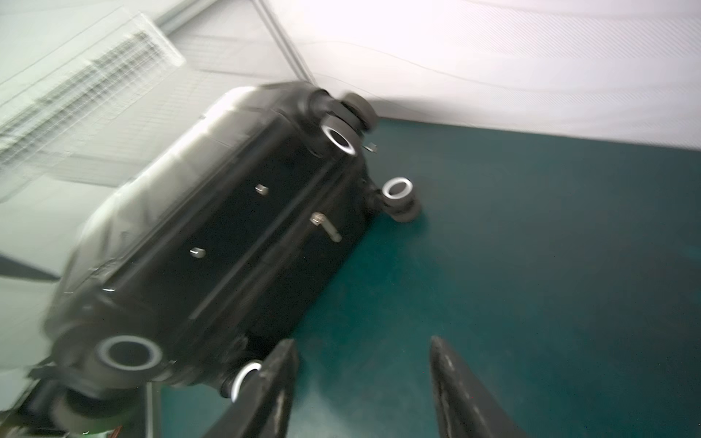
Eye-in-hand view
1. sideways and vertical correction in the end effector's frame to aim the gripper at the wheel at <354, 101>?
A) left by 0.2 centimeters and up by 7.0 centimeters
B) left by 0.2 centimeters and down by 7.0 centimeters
A) left by 0.2 centimeters and up by 7.0 centimeters
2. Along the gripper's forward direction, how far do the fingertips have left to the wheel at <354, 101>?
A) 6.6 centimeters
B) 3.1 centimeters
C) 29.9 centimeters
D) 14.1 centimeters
C) 29.9 centimeters
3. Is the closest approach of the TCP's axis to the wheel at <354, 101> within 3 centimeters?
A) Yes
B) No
B) No
